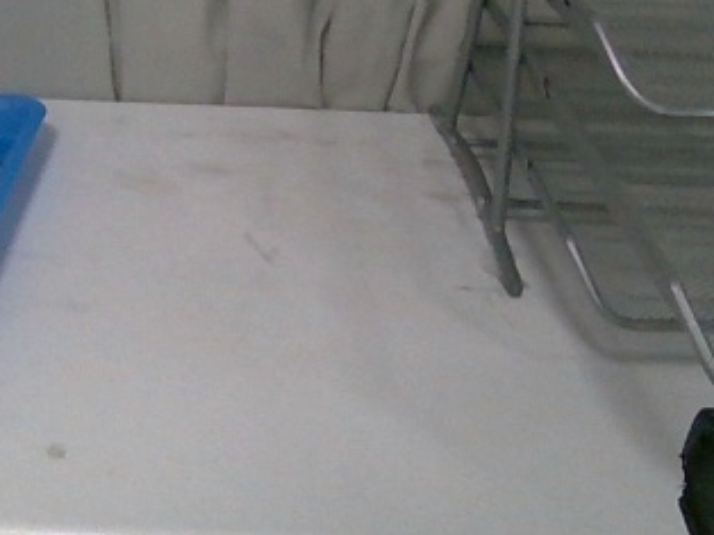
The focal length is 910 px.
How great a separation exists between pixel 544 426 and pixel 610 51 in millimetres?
198

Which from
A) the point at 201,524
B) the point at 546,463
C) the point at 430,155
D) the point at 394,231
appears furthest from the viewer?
the point at 430,155

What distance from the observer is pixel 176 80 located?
0.767m

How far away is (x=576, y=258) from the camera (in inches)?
23.20

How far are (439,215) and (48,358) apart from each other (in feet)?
0.992

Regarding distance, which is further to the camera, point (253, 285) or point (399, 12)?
point (399, 12)

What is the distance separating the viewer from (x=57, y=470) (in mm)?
431

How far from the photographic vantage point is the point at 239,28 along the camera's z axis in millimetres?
724

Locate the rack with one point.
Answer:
(676, 37)

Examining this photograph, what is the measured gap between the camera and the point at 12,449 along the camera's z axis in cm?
43.8

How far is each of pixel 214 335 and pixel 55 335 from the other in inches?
3.66

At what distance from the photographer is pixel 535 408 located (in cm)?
51.2

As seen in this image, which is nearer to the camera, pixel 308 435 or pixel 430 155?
pixel 308 435

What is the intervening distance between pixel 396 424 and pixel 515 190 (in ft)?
0.887

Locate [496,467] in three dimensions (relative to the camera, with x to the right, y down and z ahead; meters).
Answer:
(0.067, 0.098, 0.472)

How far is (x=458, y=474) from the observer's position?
464mm

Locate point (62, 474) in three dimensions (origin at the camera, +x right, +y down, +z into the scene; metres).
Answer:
(-0.142, 0.100, 0.430)

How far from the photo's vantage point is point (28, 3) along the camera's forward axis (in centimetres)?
69.6
